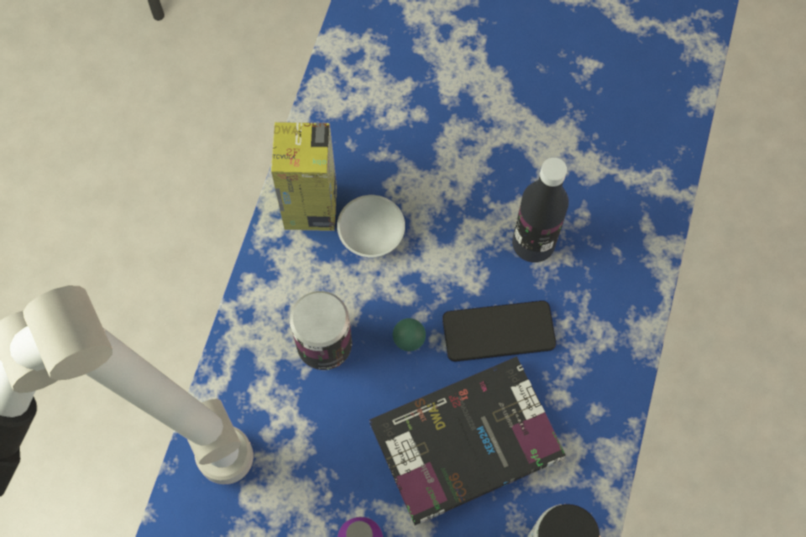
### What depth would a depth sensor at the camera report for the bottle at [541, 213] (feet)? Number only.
4.9

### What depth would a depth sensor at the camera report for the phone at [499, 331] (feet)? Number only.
5.2

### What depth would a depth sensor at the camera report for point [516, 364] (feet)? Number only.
5.1

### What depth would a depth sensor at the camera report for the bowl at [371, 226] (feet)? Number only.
5.4

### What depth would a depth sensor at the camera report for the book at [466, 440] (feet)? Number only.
5.0

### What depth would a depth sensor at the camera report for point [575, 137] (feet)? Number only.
5.6

